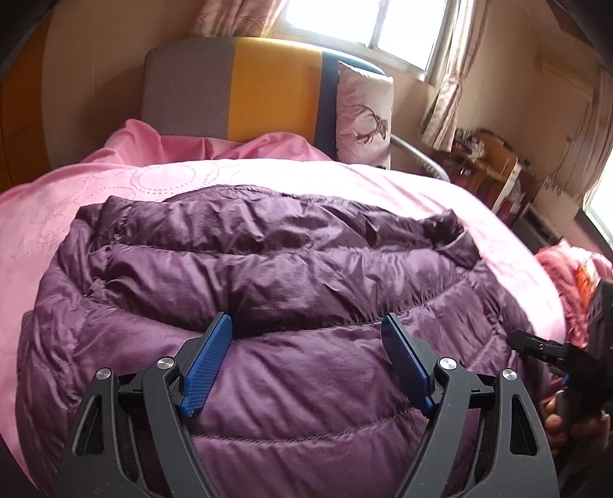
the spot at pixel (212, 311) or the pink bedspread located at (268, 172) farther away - the pink bedspread located at (268, 172)
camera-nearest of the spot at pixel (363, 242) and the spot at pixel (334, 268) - the spot at pixel (334, 268)
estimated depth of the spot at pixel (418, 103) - 49.7 in
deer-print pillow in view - 1
